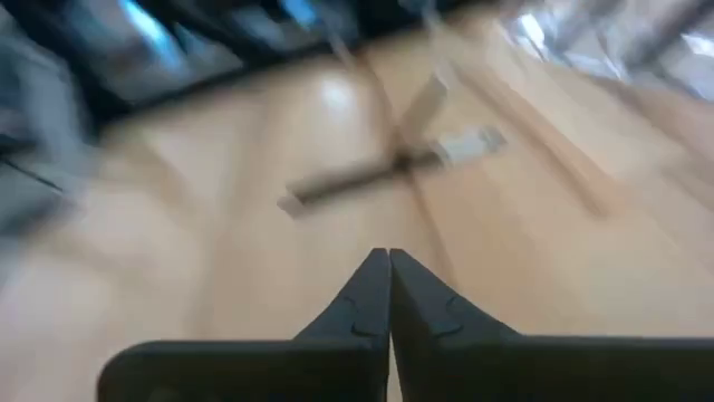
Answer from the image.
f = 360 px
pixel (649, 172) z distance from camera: 7 inches.
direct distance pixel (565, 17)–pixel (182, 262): 13 inches.
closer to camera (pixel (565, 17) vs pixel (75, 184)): Pixel (565, 17).
